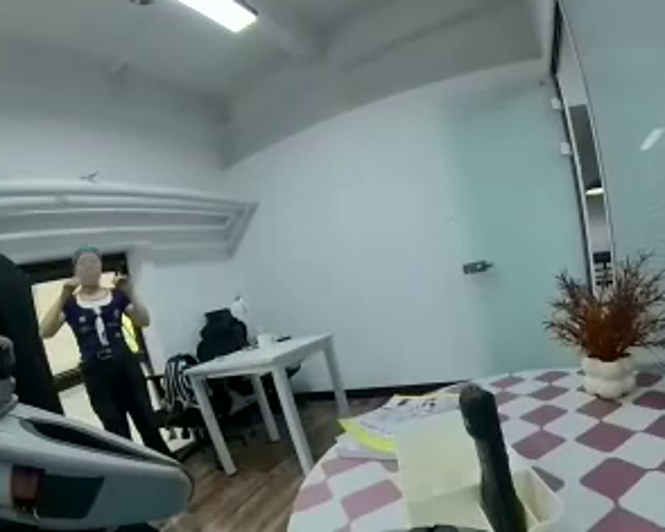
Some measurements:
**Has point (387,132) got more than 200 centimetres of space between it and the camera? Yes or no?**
yes

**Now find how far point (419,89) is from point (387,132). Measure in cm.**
43.2 centimetres

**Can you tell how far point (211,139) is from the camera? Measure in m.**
3.714 metres

